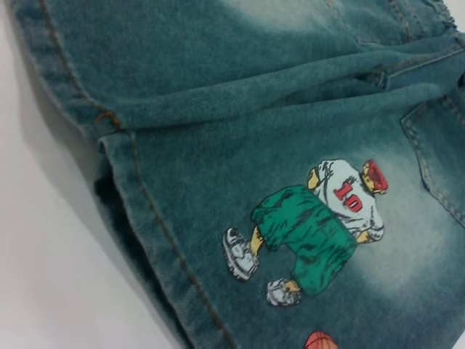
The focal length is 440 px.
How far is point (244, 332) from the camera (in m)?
0.20
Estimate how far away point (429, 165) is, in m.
0.36
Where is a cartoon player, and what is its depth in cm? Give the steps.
Pixel: (322, 218)
Edge pixels: (280, 189), (342, 266)
Apparent span = sqrt((342 - 280)^2 + (266 - 189)^2) = 99 px
Physical span ≈ 5.6 cm
Depth = focal length * physical span / apparent span = 440 * 5.6 / 99 = 24.9 cm
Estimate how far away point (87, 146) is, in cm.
18.9
